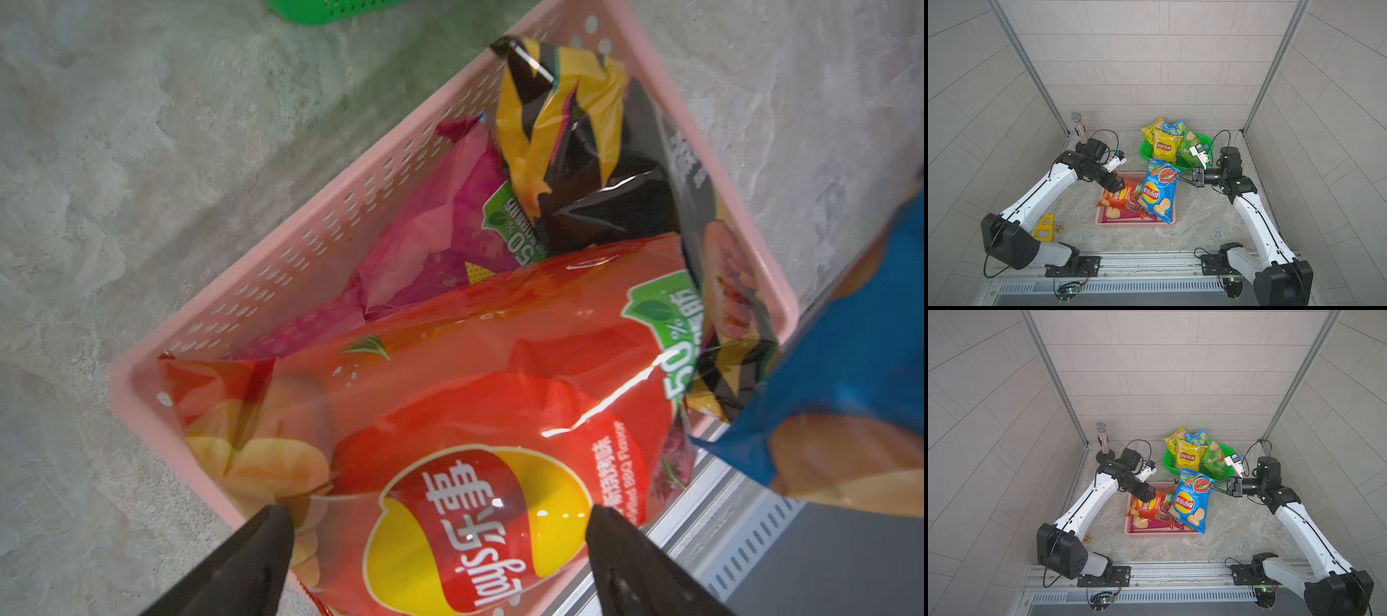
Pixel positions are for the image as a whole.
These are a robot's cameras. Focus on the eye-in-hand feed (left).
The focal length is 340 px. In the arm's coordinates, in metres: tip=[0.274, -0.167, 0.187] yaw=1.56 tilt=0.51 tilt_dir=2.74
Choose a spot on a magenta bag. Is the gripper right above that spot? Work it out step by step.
Magenta bag: pixel (432, 239)
Where the gripper would land: (441, 512)
Error right in the picture ≈ 0.012 m (measured parallel to the ground, though from here the point appears left of the landing spot)
Error up in the picture ≈ 0.090 m
Picture right, in the arm's axes = (cos(yaw), sin(yaw)) = (cos(1.56), sin(1.56)) = (0.011, 1.000)
Picture up, in the arm's axes = (-sin(yaw), cos(yaw)) = (-1.000, 0.011)
Move = error right × picture right + error up × picture up = 0.012 × (0.011, 1.000) + 0.090 × (-1.000, 0.011) = (-0.090, 0.013) m
Target = tip + move = (0.274, -0.167) + (-0.090, 0.013) = (0.184, -0.154) m
Distance to move = √((-0.090)² + 0.013²) = 0.091 m
Lined up (within 0.02 m)? 0.091 ≥ 0.02, so no
